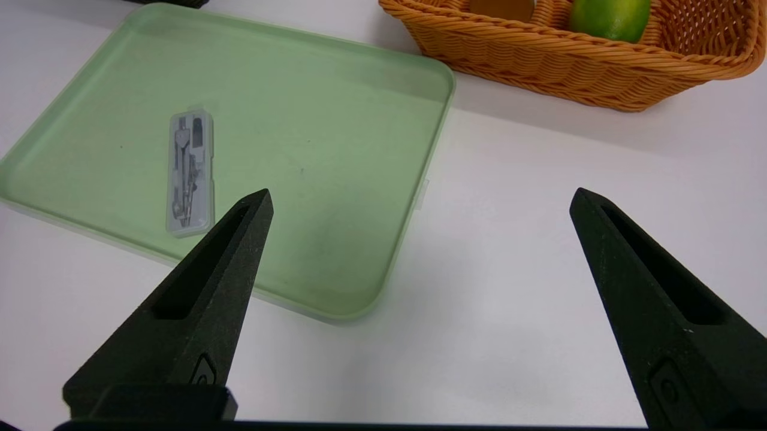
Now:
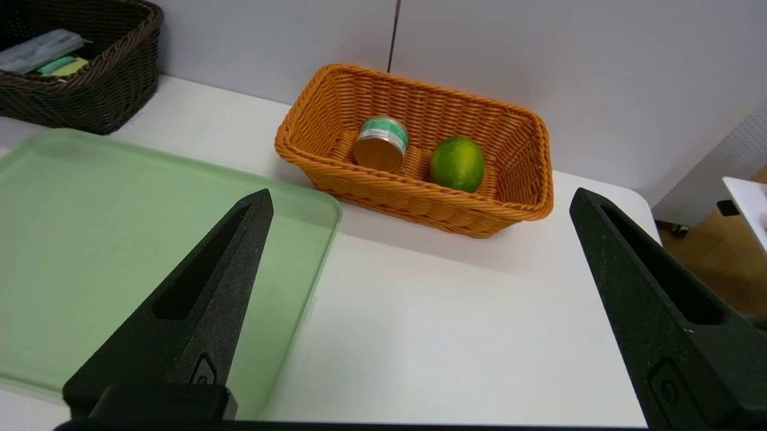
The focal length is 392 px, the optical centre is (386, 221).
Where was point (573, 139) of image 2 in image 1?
out of view
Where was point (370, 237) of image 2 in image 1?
[488, 112]
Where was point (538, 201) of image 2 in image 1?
[740, 51]
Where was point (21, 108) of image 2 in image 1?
out of view
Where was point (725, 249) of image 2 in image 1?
out of view
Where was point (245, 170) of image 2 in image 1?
[343, 37]
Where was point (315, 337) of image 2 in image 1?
[428, 223]
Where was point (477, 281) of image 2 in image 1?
[624, 166]
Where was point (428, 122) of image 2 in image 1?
out of view
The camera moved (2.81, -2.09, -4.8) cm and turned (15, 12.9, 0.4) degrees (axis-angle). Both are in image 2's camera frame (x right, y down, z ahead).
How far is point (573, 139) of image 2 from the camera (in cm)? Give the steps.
In image 1: out of view, so can't triangulate
Depth ≈ 54.0 cm
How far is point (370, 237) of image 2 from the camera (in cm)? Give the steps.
In image 1: (488, 112)
Lens distortion: small
Corrected for the turn = (488, 112) rotated by (-15, -12.9, -0.4) degrees = (395, 219)
Shift in x = 395 − 370 = 25 px
Pixels from centre = 395 − 386 = 9 px
Depth = (focal length × move right − pixels from centre × move ahead) ÷ shift = (392 × 2.81 − 9 × (-4.8)) ÷ 25 = (1101.52 − (-43.2)) ÷ 25 = 1144.72 ÷ 25 = 45.8 cm
